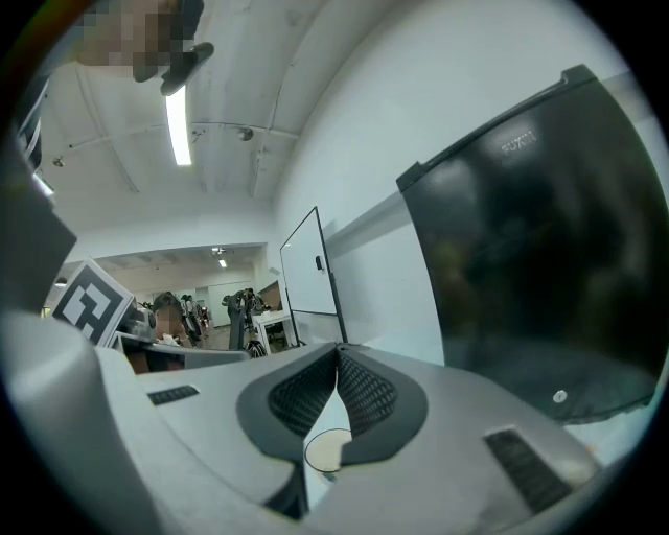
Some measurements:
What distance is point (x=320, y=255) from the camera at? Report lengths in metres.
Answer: 1.239 metres
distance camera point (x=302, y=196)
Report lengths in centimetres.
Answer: 176.2 centimetres
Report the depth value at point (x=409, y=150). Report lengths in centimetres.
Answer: 67.8 centimetres
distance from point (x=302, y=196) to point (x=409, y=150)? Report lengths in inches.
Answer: 53.1 inches
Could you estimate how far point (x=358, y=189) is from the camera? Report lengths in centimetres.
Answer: 102.5 centimetres
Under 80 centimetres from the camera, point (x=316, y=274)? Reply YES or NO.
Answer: NO
